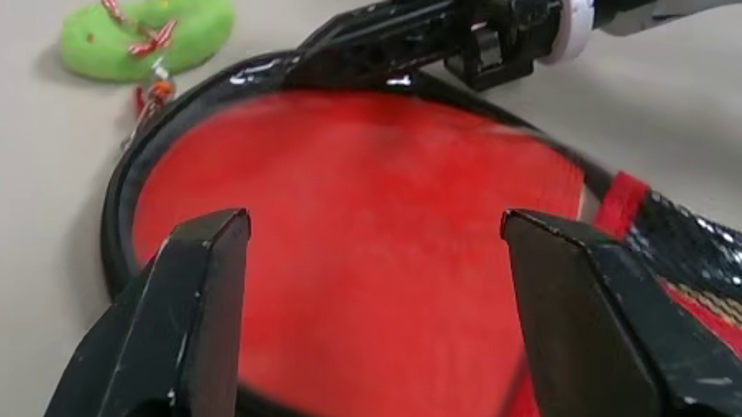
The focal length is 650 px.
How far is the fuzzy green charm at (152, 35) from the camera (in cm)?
30.1
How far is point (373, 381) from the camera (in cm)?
17.4
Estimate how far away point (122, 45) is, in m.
0.286
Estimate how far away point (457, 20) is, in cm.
25.4
